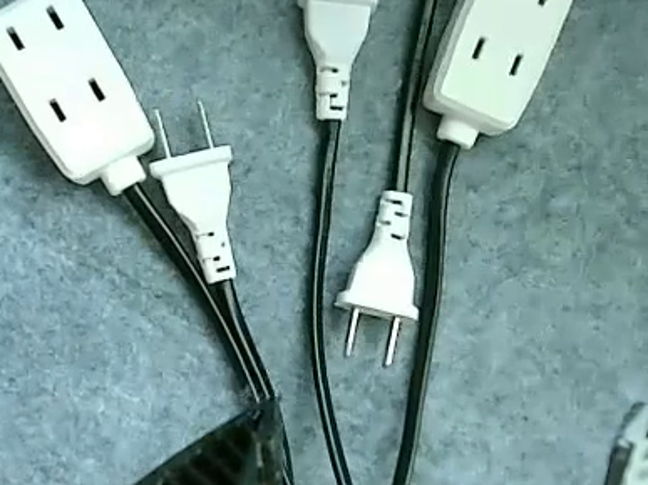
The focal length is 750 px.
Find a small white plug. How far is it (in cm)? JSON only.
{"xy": [340, 10], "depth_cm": 22.3}
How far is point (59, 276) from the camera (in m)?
0.223
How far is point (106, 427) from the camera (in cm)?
22.5
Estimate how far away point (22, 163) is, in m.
0.222
